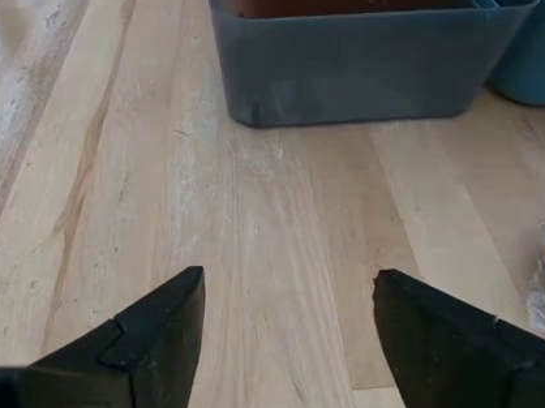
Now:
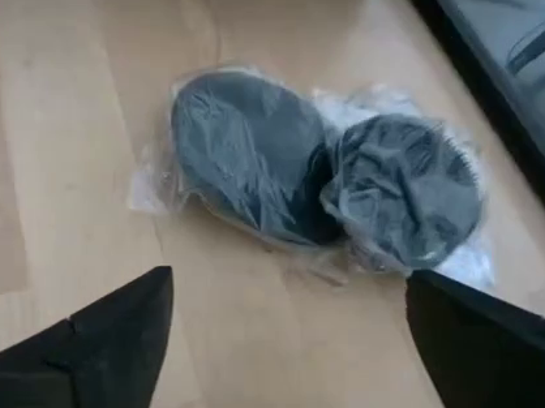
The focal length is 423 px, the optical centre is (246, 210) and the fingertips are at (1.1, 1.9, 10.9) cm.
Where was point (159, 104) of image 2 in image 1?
[527, 238]
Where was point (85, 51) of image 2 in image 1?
[454, 197]
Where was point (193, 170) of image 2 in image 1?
out of view
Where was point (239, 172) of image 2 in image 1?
out of view
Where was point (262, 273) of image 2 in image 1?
out of view
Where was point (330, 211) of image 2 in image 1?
out of view
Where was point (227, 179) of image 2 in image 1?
out of view
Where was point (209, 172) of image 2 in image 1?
out of view
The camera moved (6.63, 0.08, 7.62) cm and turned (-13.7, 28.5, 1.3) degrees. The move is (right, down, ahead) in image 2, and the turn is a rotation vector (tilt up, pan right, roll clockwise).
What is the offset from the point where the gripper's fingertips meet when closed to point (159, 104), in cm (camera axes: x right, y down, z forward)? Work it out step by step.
Match in image 1: (527, 238)
Lens distortion: small
Corrected for the turn = (527, 238) rotated by (13.7, -28.5, -1.3) degrees = (284, 135)
Shift in x = 284 - 159 = 125 px
Pixels from centre = 284 - 246 = 38 px
Depth = (focal length * move right - pixels from centre * move ahead) / shift = (423 * 6.63 - 38 * 7.62) / 125 = (2804.49 - 289.56) / 125 = 2514.93 / 125 = 20.1 cm
Right of the camera = (x - centre x) * depth / focal length = (159 - 246) * 20.1 / 423 = -4.1 cm
Down from the camera = (y - centre y) * depth / focal length = (104 - 210) * 20.1 / 423 = -5.0 cm
From the fingertips = (right, down, depth) - fingertips = (-4.1, -5.0, 20.1) - (1.1, 1.9, 10.9) = (-5.2, -6.9, 9.2) cm
Between the fingers? no
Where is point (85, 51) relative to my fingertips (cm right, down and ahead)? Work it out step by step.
Match in image 1: (454, 197)
Lens distortion: small
Corrected for the turn = (454, 197) rotated by (13.7, -28.5, -1.3) degrees = (230, 96)
Shift in x = 230 - 85 = 145 px
Pixels from centre = 230 - 246 = -16 px
Depth = (focal length * move right - pixels from centre * move ahead) / shift = (423 * 6.63 - (-16) * 7.62) / 145 = (2804.49 - (-121.92)) / 145 = 2926.41 / 145 = 20.2 cm
Right of the camera = (x - centre x) * depth / focal length = (85 - 246) * 20.2 / 423 = -7.7 cm
Down from the camera = (y - centre y) * depth / focal length = (51 - 210) * 20.2 / 423 = -7.6 cm
From the fingertips = (right, down, depth) - fingertips = (-7.7, -7.6, 20.2) - (1.1, 1.9, 10.9) = (-8.8, -9.5, 9.3) cm
Between the fingers? no
